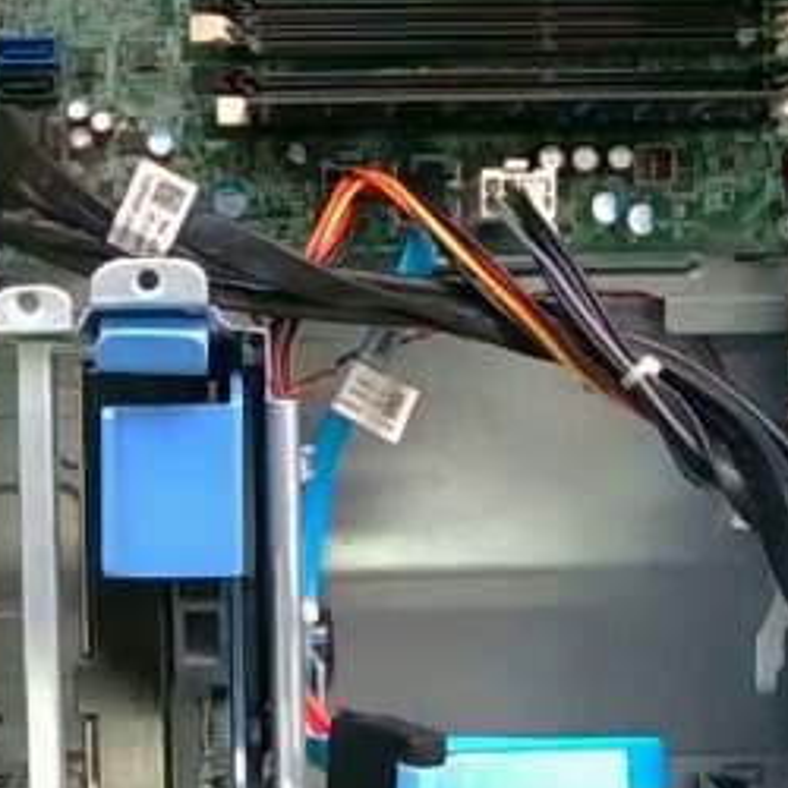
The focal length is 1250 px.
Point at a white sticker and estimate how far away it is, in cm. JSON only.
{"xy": [376, 401], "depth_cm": 29.1}
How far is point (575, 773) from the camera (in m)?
0.15
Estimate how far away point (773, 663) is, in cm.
28.9
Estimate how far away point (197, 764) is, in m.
0.20
